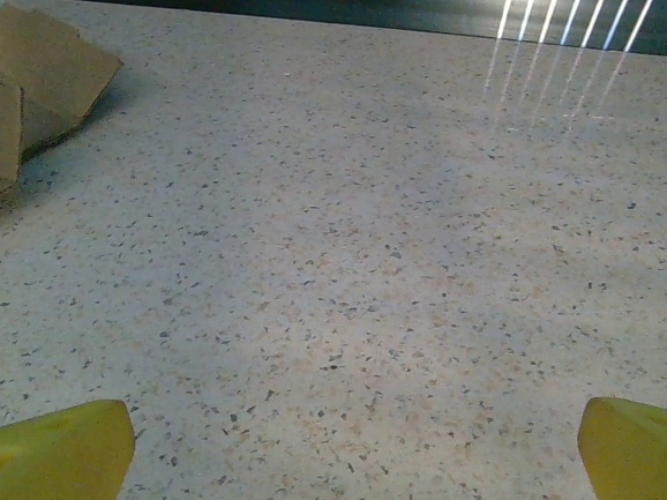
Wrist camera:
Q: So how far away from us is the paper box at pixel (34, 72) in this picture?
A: about 32.2 cm
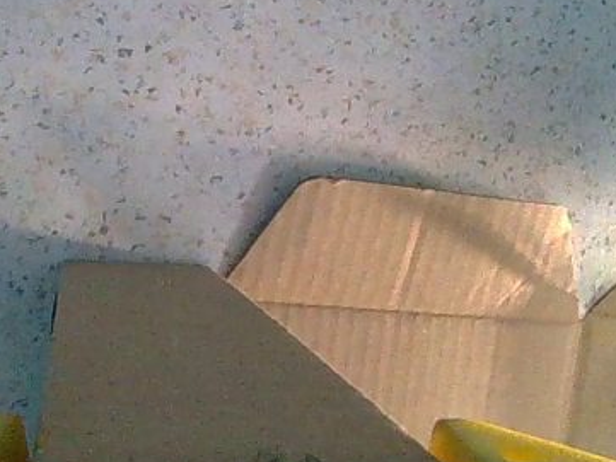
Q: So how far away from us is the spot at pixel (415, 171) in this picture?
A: about 25.5 cm
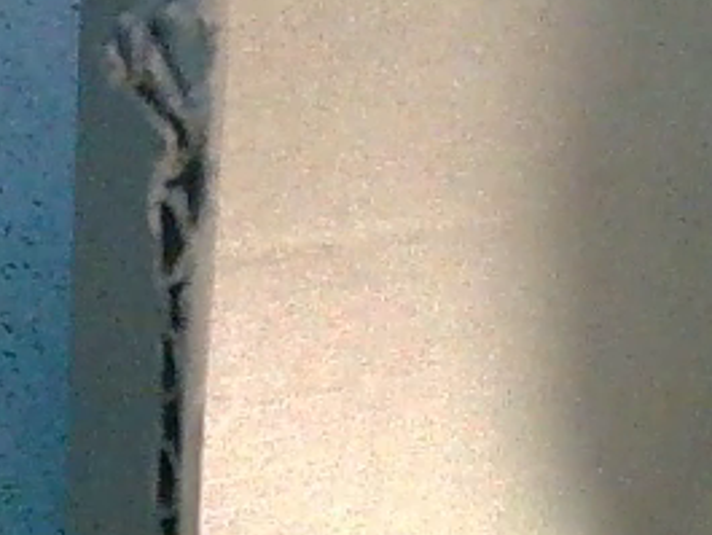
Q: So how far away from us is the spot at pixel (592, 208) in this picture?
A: about 21.4 cm
